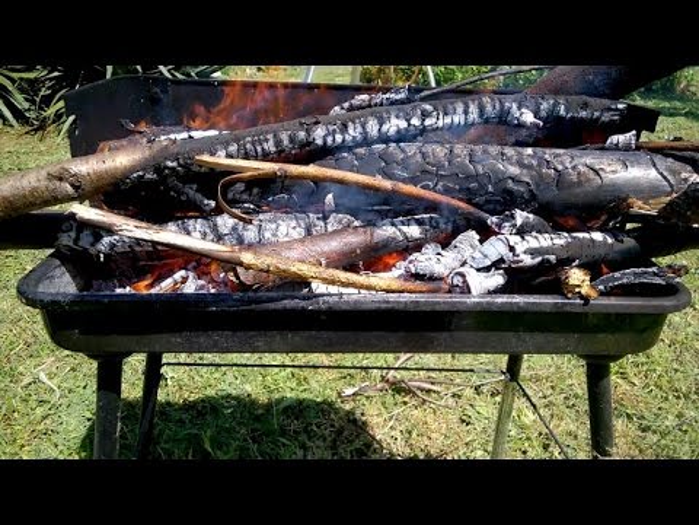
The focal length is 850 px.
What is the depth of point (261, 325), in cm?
101.4
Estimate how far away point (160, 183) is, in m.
1.17
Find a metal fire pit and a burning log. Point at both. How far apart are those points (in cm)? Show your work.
Metal fire pit: pixel (303, 311), depth ≈ 98.8 cm
Burning log: pixel (248, 257), depth ≈ 103.9 cm
Gap in the image plane ≈ 9.5 cm
Depth gap = 103.9 - 98.8 = 5.1 cm
Total distance = √(gap in the image plane² + depth gap²) = √(9.5² + 5.1²) = 10.8 cm
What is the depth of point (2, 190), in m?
1.08
